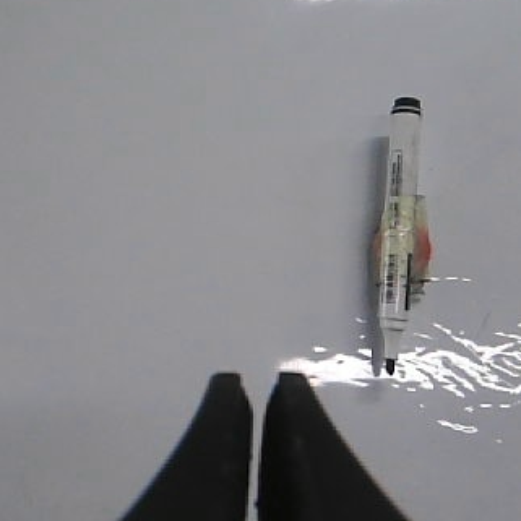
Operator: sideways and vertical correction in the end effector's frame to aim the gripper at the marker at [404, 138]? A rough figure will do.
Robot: right by 8 cm / down by 4 cm
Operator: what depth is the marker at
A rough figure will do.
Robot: roughly 40 cm
